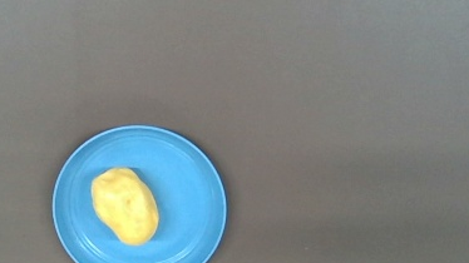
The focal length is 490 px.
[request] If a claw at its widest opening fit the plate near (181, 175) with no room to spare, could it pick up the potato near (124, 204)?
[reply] Yes
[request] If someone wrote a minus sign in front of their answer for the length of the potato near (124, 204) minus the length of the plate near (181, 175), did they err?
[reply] No
